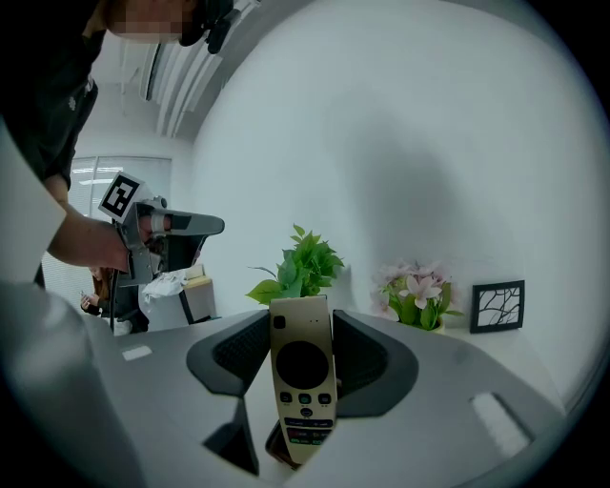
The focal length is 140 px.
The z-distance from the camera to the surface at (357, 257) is 0.374 meters.
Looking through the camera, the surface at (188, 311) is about 1.297 meters away.
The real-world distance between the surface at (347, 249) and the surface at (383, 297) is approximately 0.189 meters.
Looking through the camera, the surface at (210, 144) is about 1.033 meters away.
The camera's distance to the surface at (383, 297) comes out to 0.216 meters.
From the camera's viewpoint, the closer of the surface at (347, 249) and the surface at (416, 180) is the surface at (416, 180).
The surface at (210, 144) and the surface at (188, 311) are 1.795 meters apart.
